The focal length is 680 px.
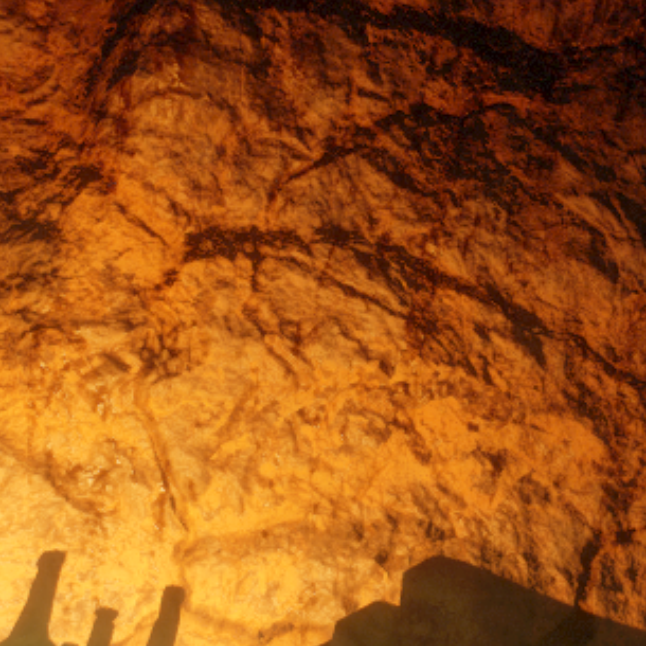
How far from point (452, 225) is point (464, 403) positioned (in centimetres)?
73

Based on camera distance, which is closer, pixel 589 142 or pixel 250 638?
pixel 589 142

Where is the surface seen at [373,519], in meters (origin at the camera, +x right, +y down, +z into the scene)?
(0.22, 0.80, 2.78)

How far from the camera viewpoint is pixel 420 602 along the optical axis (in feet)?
9.07

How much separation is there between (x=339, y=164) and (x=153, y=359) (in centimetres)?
107

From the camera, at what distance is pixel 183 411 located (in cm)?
285

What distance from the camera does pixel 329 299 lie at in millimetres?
2790

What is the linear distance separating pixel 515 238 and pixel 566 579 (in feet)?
4.59

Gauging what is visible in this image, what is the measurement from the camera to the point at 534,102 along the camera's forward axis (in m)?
2.78

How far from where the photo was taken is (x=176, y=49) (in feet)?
8.17

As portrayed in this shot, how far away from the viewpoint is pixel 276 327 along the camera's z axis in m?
2.83

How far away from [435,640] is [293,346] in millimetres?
1326

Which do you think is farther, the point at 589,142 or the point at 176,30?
the point at 589,142

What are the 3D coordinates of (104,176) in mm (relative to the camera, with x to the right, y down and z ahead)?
(-769, -536, 2608)

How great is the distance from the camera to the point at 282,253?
280 centimetres

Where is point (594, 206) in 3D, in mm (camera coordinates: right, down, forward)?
(1122, -481, 2643)

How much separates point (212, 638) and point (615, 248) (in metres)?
2.27

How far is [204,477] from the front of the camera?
287 centimetres

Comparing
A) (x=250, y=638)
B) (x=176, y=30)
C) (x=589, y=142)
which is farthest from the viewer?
(x=250, y=638)

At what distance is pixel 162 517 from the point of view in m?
2.88

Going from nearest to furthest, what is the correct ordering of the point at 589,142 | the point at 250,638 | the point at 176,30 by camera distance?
the point at 176,30 → the point at 589,142 → the point at 250,638

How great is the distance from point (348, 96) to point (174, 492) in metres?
1.76
